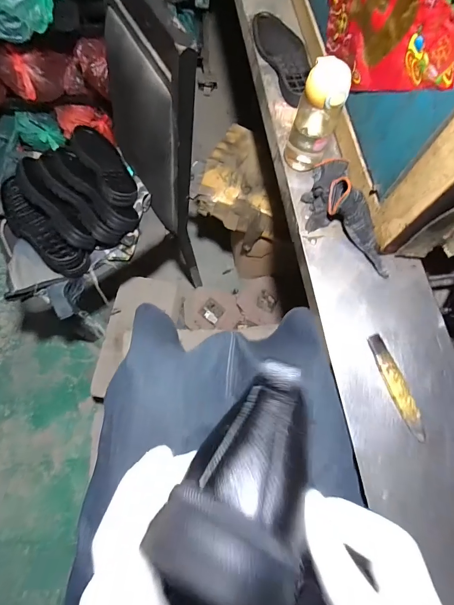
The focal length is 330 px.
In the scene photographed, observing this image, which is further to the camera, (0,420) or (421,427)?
(0,420)

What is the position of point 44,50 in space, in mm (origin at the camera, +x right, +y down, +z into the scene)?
(-587, -812, 1021)

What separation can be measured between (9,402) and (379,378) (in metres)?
1.162

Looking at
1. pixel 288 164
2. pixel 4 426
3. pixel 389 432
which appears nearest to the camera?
pixel 389 432

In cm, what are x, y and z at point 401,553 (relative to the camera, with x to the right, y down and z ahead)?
(10.2, 14.6, 20.4)

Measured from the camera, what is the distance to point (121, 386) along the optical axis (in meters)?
0.393

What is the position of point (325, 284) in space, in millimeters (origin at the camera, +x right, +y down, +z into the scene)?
(176, -34, 596)

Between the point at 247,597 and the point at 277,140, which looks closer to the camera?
the point at 247,597

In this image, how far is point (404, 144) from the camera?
0.480 metres

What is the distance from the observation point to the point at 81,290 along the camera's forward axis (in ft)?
2.728

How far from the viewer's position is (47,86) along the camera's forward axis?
1081mm

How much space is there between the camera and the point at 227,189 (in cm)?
94.3

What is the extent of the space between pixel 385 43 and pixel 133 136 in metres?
0.538

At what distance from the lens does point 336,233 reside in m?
0.616

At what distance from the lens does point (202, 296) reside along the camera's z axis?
48.64 inches

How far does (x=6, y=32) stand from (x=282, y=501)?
1298 millimetres

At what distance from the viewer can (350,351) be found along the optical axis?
1.817ft

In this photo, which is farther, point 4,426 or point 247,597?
point 4,426

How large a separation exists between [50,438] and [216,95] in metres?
1.664

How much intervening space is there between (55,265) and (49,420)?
25.29 inches

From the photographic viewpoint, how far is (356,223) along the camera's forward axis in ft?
1.907

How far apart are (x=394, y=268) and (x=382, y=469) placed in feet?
1.081

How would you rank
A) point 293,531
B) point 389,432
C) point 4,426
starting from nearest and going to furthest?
1. point 293,531
2. point 389,432
3. point 4,426
